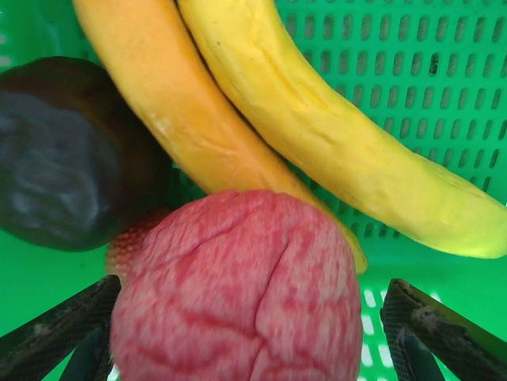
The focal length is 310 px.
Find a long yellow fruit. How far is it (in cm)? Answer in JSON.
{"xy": [139, 39], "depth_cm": 8.6}
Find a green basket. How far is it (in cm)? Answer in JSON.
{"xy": [421, 63], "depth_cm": 11.3}
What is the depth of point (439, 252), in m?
0.143
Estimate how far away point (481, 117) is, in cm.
11.9
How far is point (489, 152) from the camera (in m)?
0.124
